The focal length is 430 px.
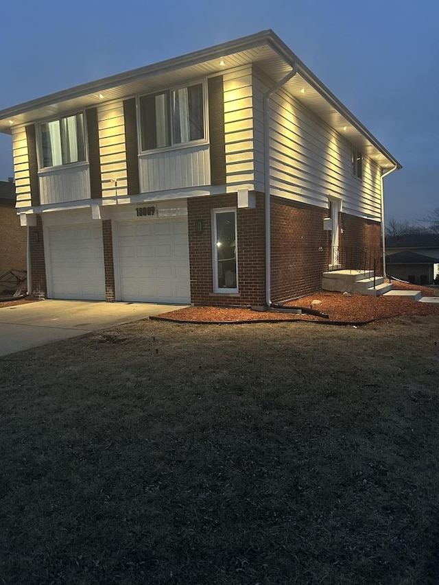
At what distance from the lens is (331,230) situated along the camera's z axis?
539 inches

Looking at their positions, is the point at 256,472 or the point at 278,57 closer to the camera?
the point at 256,472

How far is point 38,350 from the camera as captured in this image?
637cm

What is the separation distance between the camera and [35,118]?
11.7m

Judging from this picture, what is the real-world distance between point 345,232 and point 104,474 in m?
13.4

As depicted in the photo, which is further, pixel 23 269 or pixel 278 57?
pixel 23 269

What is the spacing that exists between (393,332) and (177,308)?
480cm

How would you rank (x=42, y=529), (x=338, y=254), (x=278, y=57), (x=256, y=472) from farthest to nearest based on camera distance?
(x=338, y=254), (x=278, y=57), (x=256, y=472), (x=42, y=529)

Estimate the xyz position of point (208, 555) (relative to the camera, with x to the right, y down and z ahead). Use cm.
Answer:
(-5, 127, 207)

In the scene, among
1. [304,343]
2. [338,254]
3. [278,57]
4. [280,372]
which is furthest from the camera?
[338,254]

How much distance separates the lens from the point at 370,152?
17.0 m

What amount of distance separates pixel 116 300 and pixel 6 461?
341 inches

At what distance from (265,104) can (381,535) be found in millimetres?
8686

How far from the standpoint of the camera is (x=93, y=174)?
10953 millimetres

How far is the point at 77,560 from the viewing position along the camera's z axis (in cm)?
205

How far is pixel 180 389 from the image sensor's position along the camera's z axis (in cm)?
444

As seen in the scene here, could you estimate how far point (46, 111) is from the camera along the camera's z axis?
11086mm

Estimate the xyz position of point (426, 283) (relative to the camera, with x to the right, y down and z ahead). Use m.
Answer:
(13.03, -0.56, 27.00)

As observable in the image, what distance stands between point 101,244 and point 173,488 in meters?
9.89

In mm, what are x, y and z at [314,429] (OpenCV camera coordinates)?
(758, 1095, 3420)

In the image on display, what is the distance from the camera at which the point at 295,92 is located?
10.2 meters

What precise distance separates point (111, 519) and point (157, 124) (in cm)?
914

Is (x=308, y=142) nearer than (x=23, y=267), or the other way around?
(x=308, y=142)
